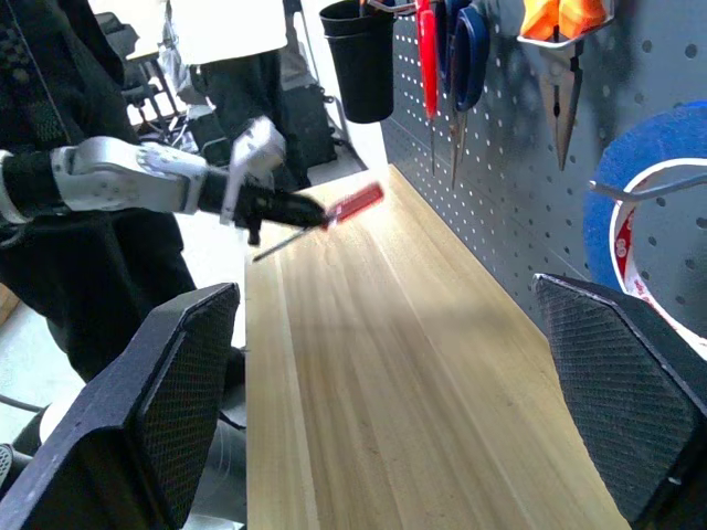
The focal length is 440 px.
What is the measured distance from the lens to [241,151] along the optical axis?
417 mm

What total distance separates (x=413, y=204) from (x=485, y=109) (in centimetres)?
29.1

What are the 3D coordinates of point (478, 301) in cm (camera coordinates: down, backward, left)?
(4.1, -45.7, -13.8)

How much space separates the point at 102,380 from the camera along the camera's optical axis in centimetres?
6.5

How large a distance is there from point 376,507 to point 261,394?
16.7 centimetres

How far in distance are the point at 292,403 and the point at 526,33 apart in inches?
13.64

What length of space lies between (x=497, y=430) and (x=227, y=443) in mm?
301

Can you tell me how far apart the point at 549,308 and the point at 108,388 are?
0.087 metres

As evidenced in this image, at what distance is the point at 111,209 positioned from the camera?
0.407 metres

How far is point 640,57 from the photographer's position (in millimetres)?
207

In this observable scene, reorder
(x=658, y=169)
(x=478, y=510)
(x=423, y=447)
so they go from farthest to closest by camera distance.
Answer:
(x=423, y=447) > (x=478, y=510) > (x=658, y=169)

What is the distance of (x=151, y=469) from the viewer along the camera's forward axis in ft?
0.204

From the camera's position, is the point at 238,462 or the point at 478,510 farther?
the point at 238,462

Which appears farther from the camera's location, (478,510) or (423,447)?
(423,447)

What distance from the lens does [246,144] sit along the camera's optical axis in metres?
0.416

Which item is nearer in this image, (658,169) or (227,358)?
(227,358)

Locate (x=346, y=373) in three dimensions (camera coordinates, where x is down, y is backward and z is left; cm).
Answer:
(10.8, -42.6, 0.1)

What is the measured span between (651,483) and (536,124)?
0.939ft

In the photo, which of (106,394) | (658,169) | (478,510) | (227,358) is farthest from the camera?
(478,510)

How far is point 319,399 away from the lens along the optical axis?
1.341 feet

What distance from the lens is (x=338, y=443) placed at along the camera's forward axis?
36.6 centimetres

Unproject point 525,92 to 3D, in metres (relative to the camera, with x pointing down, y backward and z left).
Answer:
(-0.120, -0.305, -0.125)

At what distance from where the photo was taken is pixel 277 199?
46.4 centimetres
